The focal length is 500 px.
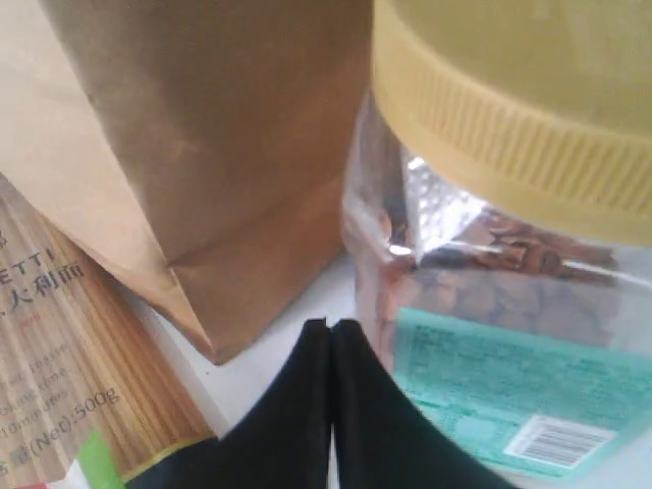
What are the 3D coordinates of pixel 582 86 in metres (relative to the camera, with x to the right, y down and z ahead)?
(0.035, -0.019, 0.069)

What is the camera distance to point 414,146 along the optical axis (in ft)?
0.287

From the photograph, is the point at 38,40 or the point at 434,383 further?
the point at 434,383

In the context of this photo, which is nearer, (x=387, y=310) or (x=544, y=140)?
(x=544, y=140)

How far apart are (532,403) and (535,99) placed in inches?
3.28

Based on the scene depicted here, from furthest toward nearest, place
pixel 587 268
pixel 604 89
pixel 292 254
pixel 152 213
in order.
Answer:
pixel 292 254
pixel 152 213
pixel 587 268
pixel 604 89

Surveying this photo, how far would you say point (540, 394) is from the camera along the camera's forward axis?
11.7cm

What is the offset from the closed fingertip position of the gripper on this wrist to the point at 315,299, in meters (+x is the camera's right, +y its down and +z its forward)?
(-0.006, 0.005, 0.117)

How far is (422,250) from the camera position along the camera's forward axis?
0.334 ft

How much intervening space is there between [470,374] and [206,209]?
0.086 metres

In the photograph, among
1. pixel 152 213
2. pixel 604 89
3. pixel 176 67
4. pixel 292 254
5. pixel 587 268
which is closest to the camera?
pixel 604 89

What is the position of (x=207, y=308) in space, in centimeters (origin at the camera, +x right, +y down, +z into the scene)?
(-4.3, 3.1, 18.3)

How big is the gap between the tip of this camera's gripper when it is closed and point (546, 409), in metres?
0.054

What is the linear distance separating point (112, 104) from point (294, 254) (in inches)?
4.45

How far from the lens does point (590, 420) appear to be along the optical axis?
0.396 feet

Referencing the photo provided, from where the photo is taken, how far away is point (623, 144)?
0.065 metres

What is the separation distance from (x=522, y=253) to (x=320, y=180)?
4.20 inches

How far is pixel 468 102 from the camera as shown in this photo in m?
0.073

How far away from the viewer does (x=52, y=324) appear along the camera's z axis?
0.673ft

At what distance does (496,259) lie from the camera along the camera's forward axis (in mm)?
97

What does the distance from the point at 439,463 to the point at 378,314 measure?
0.056m

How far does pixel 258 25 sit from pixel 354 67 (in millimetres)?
49

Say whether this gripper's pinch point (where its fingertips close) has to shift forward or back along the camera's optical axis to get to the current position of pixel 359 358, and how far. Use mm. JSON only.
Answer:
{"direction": "back", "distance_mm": 25}

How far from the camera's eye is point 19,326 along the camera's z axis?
204mm

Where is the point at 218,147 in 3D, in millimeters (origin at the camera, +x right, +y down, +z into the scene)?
(-29, -21, 138)

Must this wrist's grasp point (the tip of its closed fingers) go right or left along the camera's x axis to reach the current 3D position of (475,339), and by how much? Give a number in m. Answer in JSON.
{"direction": "right", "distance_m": 0.030}

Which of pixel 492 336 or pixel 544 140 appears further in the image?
pixel 492 336
